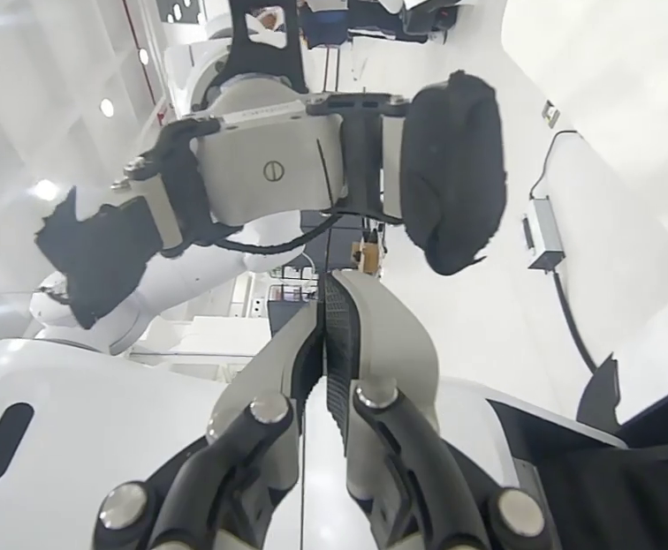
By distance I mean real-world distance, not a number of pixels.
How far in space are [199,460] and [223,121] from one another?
0.130m

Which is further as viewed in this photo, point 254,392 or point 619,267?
point 619,267

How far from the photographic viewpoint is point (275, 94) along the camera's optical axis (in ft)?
0.613

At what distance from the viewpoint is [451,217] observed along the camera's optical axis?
0.130 meters

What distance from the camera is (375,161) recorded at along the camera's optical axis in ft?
0.498

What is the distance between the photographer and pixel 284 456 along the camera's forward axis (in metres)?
0.083

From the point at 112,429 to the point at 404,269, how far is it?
350.2 centimetres

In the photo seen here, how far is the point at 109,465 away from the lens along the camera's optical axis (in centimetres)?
33.3

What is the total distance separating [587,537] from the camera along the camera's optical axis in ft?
1.765

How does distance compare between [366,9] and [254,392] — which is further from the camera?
[366,9]

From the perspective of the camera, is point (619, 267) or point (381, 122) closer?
point (381, 122)

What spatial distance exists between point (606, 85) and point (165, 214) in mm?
398

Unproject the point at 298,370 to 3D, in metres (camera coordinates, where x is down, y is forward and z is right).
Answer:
(0.025, 0.100, -0.009)

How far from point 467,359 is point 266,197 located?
227.2cm

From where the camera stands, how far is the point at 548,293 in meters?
1.550

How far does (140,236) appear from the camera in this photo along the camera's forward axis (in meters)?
0.129

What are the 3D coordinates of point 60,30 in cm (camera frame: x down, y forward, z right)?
(-312.0, 514.1, -352.3)

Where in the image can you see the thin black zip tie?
[302,527]
